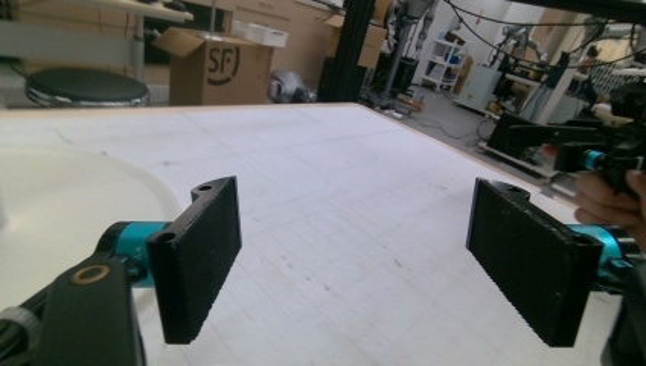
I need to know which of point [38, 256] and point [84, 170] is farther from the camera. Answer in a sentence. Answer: Of point [38, 256] and point [84, 170], the one sitting further away is point [84, 170].
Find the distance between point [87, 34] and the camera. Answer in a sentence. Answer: The camera is separated from point [87, 34] by 165.1 cm.
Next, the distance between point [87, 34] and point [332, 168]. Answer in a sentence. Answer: The distance of point [87, 34] from point [332, 168] is about 187.4 cm.
